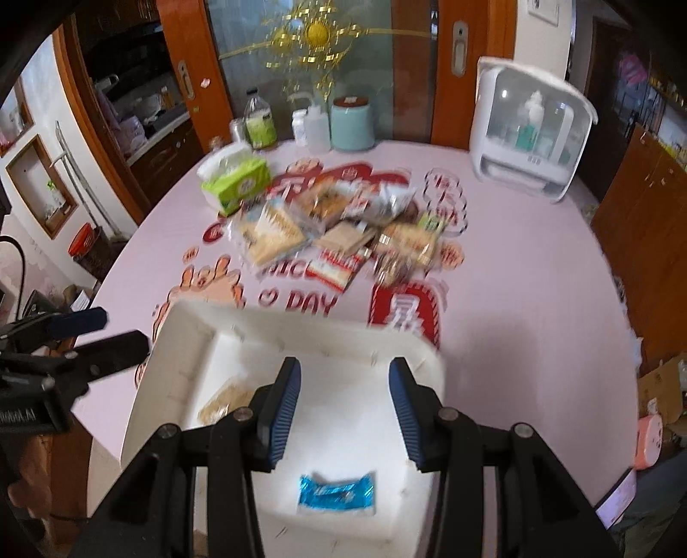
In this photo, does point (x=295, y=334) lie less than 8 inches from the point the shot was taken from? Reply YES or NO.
NO.

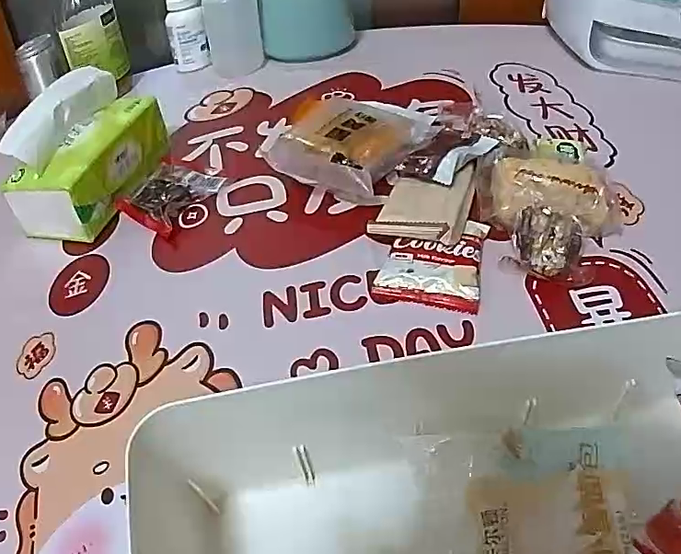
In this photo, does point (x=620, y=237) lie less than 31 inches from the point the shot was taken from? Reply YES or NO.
YES.

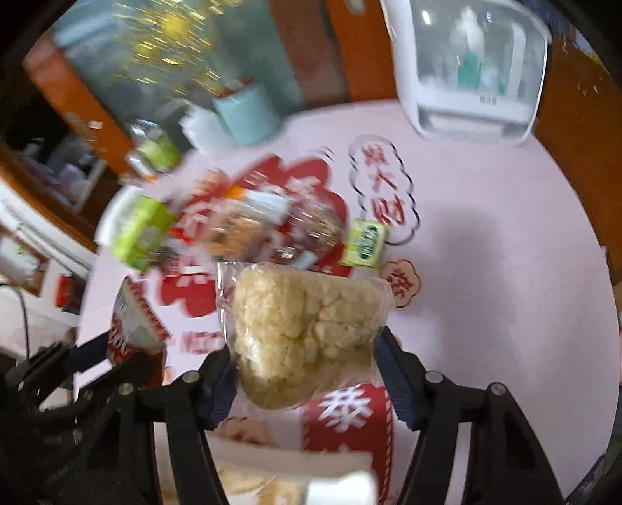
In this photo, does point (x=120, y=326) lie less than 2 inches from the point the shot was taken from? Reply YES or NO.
NO.

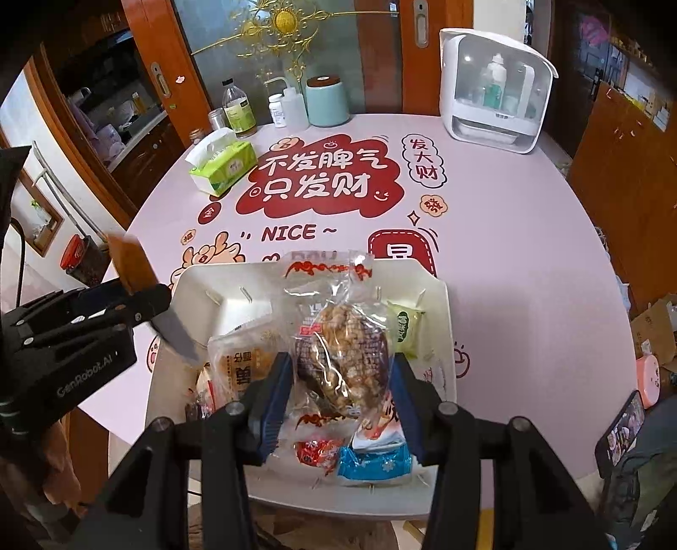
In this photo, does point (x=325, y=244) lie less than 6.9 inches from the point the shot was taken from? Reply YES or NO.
NO.

